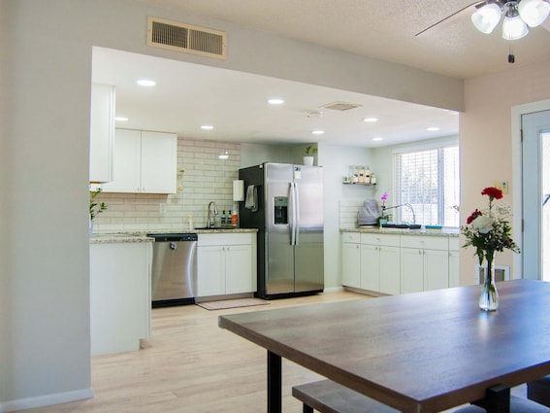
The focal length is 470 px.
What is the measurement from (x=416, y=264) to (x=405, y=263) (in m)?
0.17

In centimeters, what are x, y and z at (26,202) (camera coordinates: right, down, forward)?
(-140, -2, 270)

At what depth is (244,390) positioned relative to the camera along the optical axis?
296cm

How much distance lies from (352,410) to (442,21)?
74.9 inches

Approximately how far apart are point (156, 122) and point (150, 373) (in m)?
2.99

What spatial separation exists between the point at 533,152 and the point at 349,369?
3667mm

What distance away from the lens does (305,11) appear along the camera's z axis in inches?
122

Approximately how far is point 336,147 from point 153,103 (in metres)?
3.19

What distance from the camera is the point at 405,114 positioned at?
189 inches

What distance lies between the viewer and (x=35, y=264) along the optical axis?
2714mm

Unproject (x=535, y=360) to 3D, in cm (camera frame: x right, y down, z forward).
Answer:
(71, 42, 127)

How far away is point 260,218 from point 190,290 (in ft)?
4.20

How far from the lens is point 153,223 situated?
6.21 metres

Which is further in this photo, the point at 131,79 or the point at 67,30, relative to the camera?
the point at 131,79

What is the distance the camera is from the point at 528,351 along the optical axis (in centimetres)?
135

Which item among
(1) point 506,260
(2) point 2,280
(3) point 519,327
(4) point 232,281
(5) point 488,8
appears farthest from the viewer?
(4) point 232,281

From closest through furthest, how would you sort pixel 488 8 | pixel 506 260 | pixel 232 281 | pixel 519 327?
1. pixel 519 327
2. pixel 488 8
3. pixel 506 260
4. pixel 232 281

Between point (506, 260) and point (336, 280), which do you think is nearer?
point (506, 260)

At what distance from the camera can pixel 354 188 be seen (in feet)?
23.2

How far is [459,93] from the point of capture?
4.68 meters

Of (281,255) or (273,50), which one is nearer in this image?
(273,50)

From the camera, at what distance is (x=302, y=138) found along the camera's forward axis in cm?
646

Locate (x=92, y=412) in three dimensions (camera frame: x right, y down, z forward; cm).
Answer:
(-100, 113, 263)
